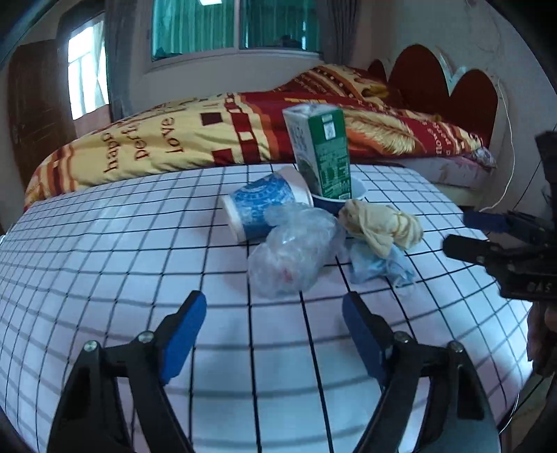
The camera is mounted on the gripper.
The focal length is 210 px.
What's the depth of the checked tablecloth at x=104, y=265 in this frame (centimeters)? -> It's 19.9 cm away.
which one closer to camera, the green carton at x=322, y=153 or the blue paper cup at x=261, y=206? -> Looks like the green carton.
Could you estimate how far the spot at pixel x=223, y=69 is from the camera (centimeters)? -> The spot at pixel x=223, y=69 sits about 135.0 cm away.
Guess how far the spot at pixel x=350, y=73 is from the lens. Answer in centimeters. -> It's 105.1 cm away.
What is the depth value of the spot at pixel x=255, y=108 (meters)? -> Roughly 0.450 m.
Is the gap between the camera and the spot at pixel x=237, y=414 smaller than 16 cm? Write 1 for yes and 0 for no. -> 1
